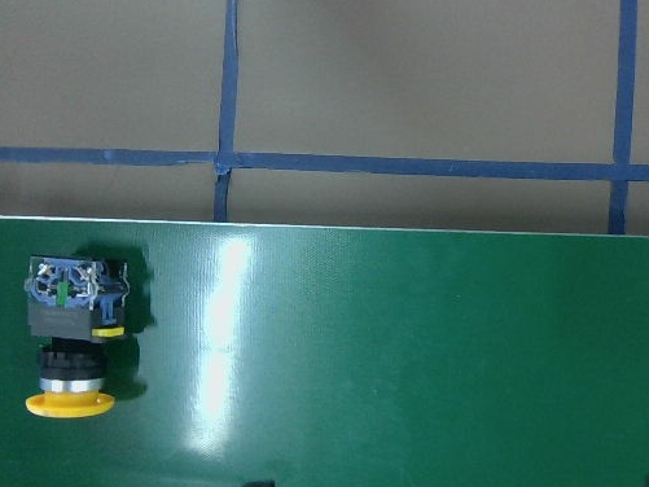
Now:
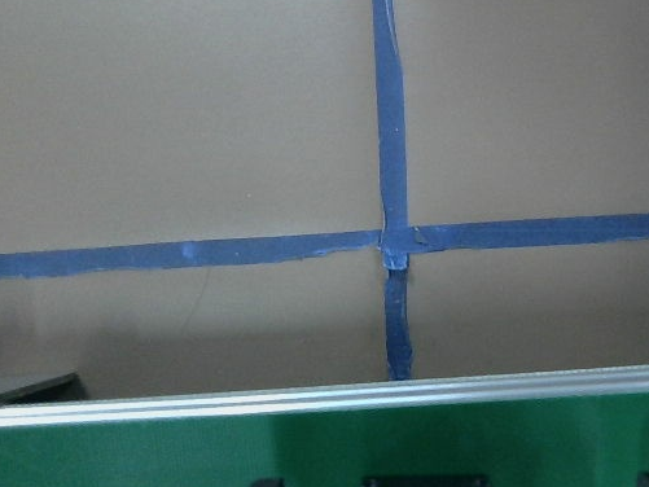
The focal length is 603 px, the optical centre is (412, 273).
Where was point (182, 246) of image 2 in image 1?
[104, 152]
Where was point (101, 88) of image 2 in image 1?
[69, 54]
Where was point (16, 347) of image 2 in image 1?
[7, 201]
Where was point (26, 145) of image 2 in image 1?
[25, 84]
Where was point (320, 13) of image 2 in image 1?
[195, 20]
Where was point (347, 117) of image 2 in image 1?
[205, 83]
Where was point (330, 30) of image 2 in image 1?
[200, 31]
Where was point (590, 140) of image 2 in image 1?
[342, 109]
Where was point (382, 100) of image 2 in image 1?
[225, 75]
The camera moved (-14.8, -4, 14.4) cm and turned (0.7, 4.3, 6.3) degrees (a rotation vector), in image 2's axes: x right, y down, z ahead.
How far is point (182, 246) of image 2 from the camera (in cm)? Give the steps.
Match in image 1: (104, 152)
Lens distortion: small
Without the rotation = (104, 152) rotated by (-0.7, -4.3, -6.3) degrees = (34, 193)
Disparity in x = 34 - 182 = -148 px
Pixels from centre = 34 - 412 = -378 px
Depth = (focal length * move right - pixels from centre * move ahead) / disparity = (603 * (-14.8) - (-378) * 14.4) / (-148) = (-8924.4 - (-5443.2)) / (-148) = -3481.2 / (-148) = 23.5 cm
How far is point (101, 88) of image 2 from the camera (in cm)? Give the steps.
Match in image 1: (69, 54)
Lens distortion: small
Without the rotation = (69, 54) rotated by (-0.7, -4.3, -6.3) degrees = (-15, 95)
Disparity in x = -15 - 101 = -116 px
Pixels from centre = -15 - 412 = -427 px
Depth = (focal length * move right - pixels from centre * move ahead) / disparity = (603 * (-14.8) - (-427) * 14.4) / (-116) = (-8924.4 - (-6148.8)) / (-116) = -2775.6 / (-116) = 23.9 cm
